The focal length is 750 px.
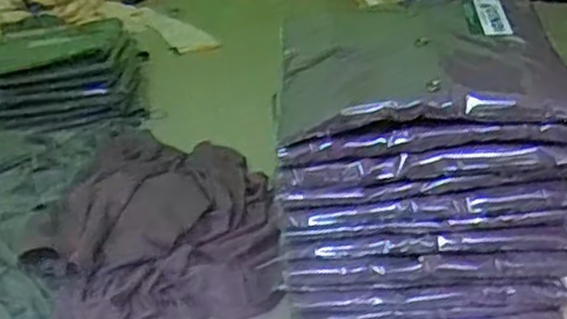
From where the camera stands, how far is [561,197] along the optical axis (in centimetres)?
64.6

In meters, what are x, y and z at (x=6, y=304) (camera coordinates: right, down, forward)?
(-0.351, 0.184, 0.947)

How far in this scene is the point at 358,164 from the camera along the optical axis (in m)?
0.635

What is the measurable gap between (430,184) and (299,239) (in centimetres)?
12.6

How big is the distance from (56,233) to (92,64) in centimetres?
57.2

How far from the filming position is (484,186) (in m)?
0.645

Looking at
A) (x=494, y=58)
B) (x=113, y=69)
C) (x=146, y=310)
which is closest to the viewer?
(x=494, y=58)

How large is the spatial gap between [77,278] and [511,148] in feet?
1.939

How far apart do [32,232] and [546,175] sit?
71.7cm

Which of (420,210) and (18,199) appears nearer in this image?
(420,210)

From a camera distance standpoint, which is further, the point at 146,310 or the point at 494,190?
the point at 146,310

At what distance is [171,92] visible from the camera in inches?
66.35

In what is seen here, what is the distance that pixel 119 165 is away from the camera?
1.187m

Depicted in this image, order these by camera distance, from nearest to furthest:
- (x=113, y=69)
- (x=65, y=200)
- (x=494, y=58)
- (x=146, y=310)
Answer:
1. (x=494, y=58)
2. (x=146, y=310)
3. (x=65, y=200)
4. (x=113, y=69)

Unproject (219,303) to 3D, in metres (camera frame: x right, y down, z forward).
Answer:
(-0.080, 0.179, 0.923)

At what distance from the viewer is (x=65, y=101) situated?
151.6cm

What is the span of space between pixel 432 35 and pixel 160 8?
172.5cm

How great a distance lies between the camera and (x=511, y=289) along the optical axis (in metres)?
0.689

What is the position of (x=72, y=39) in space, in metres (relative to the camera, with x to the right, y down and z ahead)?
(-0.429, -0.244, 1.550)

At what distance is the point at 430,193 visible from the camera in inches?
25.59

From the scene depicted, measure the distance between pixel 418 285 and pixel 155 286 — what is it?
1.267 ft

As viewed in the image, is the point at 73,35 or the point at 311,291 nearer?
the point at 311,291

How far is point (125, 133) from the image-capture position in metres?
1.376
